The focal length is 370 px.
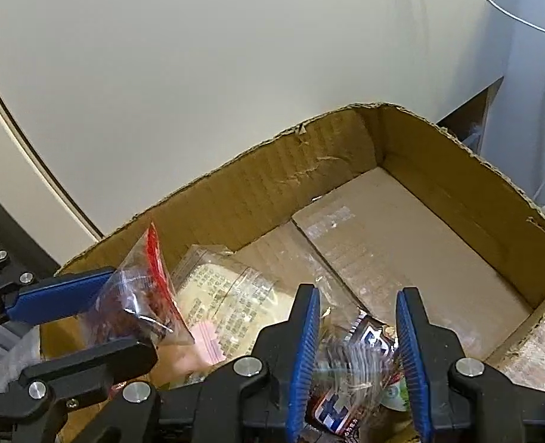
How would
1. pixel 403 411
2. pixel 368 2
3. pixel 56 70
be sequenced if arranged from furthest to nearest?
pixel 368 2, pixel 56 70, pixel 403 411

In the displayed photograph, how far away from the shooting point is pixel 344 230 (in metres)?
0.234

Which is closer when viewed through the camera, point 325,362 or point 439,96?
point 325,362

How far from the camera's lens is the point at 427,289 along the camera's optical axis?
0.640 feet

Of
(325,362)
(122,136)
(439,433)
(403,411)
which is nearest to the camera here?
(439,433)

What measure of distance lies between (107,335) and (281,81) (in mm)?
238

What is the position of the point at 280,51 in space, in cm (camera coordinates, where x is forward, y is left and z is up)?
(27.3, -0.2, 13.5)

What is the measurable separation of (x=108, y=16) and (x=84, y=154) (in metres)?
0.094

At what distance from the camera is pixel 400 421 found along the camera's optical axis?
15.7 cm

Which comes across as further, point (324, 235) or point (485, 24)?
point (485, 24)

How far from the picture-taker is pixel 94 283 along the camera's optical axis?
0.145m

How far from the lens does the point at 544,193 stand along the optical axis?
0.561 metres

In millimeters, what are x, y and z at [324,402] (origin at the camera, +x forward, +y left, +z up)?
(157, -20, -85)

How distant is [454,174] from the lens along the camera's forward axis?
192mm

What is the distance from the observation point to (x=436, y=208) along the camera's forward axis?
221 mm

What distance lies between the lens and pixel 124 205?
0.277 meters

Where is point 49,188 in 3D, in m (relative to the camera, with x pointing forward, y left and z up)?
(0.224, 0.160, 0.020)

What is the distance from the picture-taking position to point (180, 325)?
128 millimetres

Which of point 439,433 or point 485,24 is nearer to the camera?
point 439,433

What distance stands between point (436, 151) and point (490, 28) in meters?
0.370

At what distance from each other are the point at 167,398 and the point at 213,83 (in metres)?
0.233

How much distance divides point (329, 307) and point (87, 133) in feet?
0.640

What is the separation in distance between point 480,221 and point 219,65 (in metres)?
0.209
